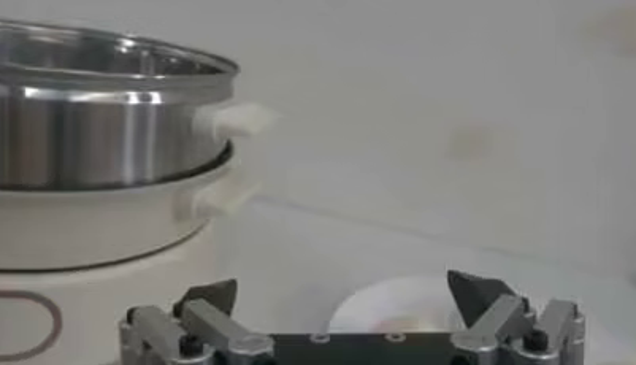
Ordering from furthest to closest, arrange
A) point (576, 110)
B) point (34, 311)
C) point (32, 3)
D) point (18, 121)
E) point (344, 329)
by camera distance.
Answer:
point (32, 3) → point (576, 110) → point (344, 329) → point (34, 311) → point (18, 121)

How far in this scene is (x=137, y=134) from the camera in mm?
337

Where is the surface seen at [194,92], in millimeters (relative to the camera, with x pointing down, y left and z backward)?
(-64, 88, -369)

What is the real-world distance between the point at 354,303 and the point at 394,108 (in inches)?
11.86

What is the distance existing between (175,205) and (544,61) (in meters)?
0.506

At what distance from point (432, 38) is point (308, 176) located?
0.831 ft

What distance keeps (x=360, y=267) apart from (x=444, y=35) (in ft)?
1.026

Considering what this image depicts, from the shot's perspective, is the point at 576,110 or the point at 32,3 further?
the point at 32,3

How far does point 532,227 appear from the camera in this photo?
71.2cm

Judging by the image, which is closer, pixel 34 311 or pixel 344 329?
pixel 34 311

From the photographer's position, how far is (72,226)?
13.11 inches

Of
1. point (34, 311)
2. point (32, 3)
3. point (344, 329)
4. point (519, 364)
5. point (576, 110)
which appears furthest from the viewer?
point (32, 3)

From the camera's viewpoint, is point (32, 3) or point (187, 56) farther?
point (32, 3)

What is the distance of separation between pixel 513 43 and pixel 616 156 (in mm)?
198

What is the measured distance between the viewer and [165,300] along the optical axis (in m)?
0.403

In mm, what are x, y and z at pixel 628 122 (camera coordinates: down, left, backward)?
(-75, -393, -652)

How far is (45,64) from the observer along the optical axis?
53.3 cm

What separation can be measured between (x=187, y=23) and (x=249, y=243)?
334 millimetres

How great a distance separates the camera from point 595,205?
0.689 meters

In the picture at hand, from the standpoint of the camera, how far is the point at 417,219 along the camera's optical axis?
0.737 m

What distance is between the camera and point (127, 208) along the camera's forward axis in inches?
13.68

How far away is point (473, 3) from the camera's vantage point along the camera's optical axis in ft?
2.126

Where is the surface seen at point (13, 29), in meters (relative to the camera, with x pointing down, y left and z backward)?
(-0.155, 0.309, -0.523)
